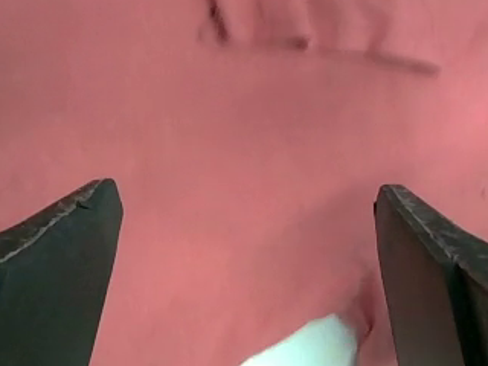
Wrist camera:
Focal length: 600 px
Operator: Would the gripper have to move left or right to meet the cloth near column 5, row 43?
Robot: The cloth near column 5, row 43? left.
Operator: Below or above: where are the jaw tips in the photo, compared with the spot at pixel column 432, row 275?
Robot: The jaw tips appear above the spot at pixel column 432, row 275 in the photo.
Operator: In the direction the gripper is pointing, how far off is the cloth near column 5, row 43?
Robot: 11.4 centimeters ahead.
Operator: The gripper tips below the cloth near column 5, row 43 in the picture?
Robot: Yes.
